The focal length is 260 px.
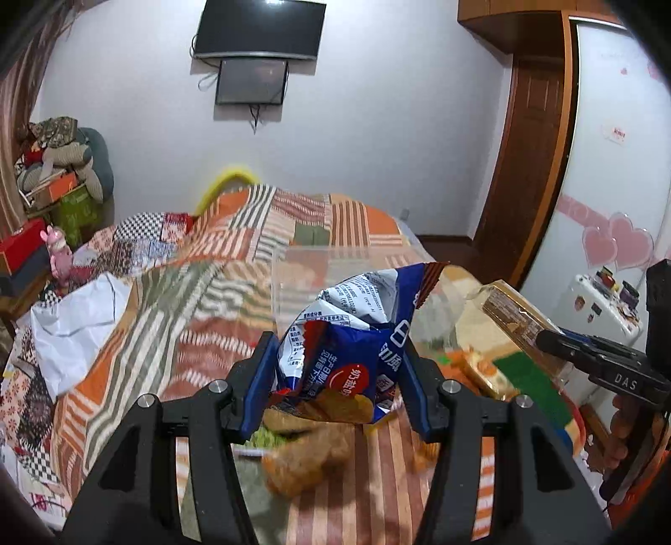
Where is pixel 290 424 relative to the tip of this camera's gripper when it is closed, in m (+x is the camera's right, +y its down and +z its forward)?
(-0.039, 0.097, 0.061)

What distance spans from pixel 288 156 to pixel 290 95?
0.391m

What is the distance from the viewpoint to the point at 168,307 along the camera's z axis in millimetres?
331

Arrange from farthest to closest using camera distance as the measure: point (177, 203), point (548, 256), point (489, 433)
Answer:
point (177, 203) → point (548, 256) → point (489, 433)

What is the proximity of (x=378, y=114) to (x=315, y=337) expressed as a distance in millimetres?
1731

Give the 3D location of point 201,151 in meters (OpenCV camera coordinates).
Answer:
(-0.794, -0.705, 1.250)

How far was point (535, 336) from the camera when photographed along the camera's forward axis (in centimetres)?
17.2

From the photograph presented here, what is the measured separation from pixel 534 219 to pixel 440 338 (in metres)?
1.863

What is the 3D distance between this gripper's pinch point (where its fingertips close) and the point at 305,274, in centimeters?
28.3

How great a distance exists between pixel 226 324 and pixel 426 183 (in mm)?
1898

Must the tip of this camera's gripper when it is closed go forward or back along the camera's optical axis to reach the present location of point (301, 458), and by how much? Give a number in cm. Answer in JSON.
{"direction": "forward", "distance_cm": 3.0}

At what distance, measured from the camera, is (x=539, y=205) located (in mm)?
1462

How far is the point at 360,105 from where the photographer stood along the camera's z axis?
1.384 metres

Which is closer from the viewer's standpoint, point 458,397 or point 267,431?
point 458,397

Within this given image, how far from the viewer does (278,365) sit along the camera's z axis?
98 millimetres

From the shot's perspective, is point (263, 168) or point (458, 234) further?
point (458, 234)

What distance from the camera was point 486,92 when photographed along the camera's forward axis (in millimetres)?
1503

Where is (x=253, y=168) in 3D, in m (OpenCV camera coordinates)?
(-0.498, -0.623, 1.424)

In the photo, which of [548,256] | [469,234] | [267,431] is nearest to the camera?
[267,431]

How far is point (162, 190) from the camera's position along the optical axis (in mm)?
1275

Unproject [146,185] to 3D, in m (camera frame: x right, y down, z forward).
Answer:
(-1.172, -0.529, 1.215)

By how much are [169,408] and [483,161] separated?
8.164 feet

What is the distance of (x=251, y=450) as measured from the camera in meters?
0.174

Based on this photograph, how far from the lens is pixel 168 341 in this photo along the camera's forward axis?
0.967 feet

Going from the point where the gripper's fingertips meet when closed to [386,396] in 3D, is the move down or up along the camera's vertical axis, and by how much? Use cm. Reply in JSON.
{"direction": "down", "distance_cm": 2.0}

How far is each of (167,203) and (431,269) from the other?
1.704 metres

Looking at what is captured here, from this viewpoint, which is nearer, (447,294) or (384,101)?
(447,294)
